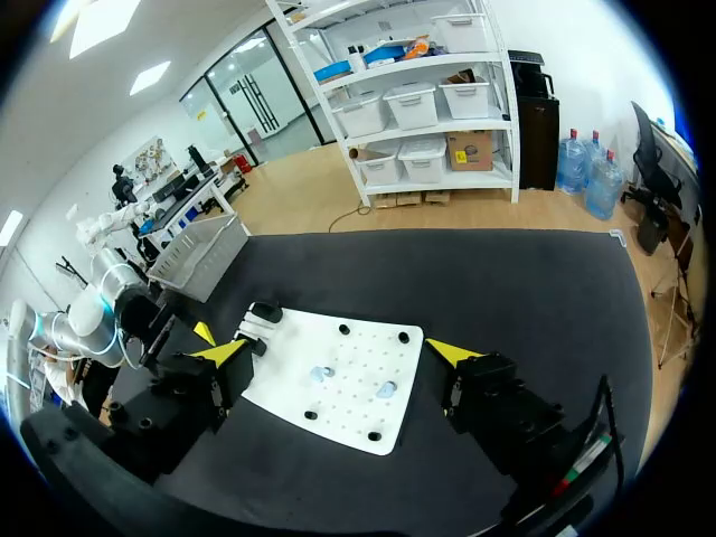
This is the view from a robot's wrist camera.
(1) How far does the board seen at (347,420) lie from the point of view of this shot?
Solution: 22.1 centimeters, roughly.
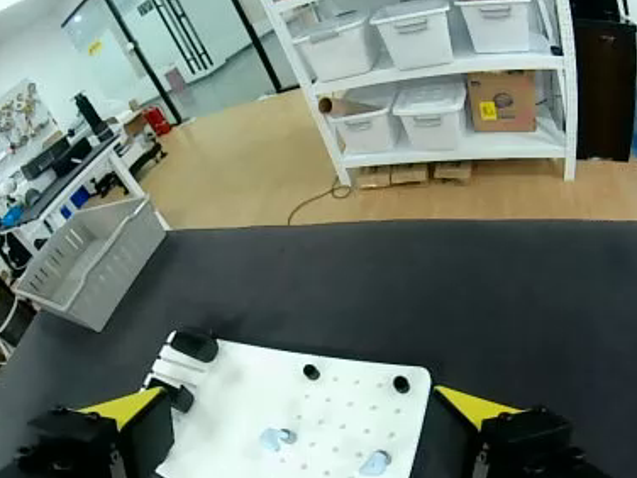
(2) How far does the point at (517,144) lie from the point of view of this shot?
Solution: 140.9 centimeters, roughly.
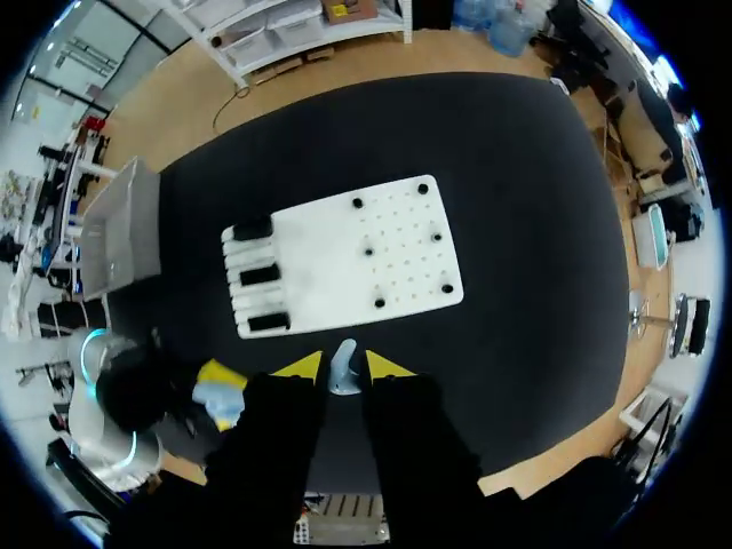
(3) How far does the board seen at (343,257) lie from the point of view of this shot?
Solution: 28.4 centimeters, roughly.
